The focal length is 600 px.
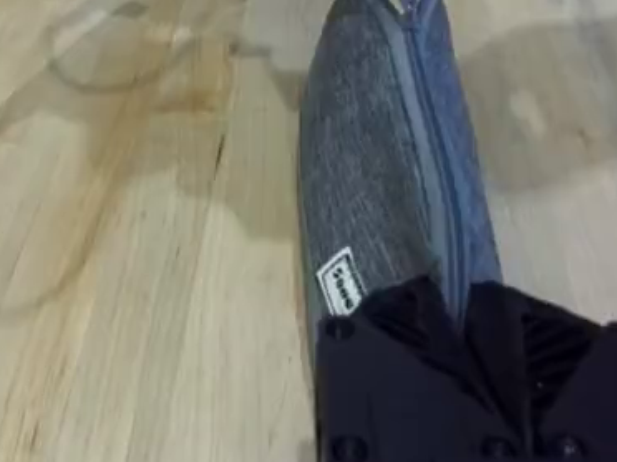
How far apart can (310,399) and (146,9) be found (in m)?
0.314

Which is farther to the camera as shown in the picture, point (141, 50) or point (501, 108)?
point (141, 50)

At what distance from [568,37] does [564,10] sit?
3.1cm

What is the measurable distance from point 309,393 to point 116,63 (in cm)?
25.9

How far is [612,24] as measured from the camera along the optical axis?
0.419 metres

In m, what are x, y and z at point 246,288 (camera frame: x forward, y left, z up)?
(0.291, 0.030, -0.028)

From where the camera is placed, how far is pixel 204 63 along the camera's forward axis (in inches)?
15.60

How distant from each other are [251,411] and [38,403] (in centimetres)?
9.1

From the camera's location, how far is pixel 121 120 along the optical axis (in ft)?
1.196

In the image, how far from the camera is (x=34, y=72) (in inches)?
15.48

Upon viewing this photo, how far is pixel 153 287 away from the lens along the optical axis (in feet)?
0.957

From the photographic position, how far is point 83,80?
1.269ft

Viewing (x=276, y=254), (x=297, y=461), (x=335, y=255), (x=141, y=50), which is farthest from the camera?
(x=141, y=50)

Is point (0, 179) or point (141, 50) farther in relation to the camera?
point (141, 50)

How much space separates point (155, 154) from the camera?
0.346 metres

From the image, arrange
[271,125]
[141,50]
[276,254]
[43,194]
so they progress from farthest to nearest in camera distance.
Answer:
[141,50] → [271,125] → [43,194] → [276,254]

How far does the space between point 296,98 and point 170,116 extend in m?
0.077

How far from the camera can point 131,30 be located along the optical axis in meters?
0.419

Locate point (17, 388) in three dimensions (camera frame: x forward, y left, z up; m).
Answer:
(0.261, 0.127, -0.069)

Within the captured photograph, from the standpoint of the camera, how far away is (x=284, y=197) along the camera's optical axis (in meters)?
0.326

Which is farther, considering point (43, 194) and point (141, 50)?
point (141, 50)

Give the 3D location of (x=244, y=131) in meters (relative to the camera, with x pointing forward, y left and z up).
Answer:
(0.358, 0.038, 0.059)

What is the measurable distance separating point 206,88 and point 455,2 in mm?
192
